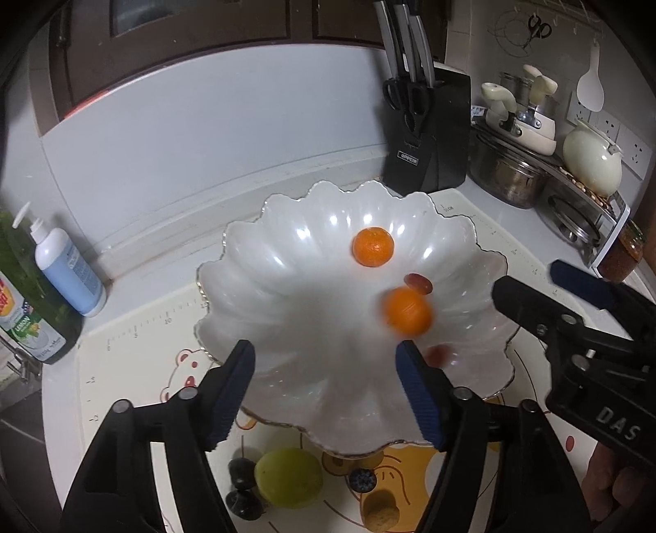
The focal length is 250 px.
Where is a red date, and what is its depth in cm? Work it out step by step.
Position in the image: (418, 284)
Edge pixels: (405, 275), (432, 290)
Apparent size = sqrt((432 - 405)^2 + (290 - 275)^2) = 31 px
True size: about 3.3 cm
Depth = focal length * true size / apparent size = 250 * 3.3 / 31 = 26.6 cm
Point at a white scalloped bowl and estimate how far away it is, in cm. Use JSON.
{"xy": [287, 312], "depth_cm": 24.8}
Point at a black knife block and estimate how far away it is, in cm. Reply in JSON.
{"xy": [429, 131], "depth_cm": 30.9}
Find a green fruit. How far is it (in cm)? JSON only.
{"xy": [289, 478], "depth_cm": 12.2}
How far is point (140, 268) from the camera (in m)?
0.300
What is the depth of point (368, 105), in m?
0.346
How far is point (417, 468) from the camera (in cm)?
15.4
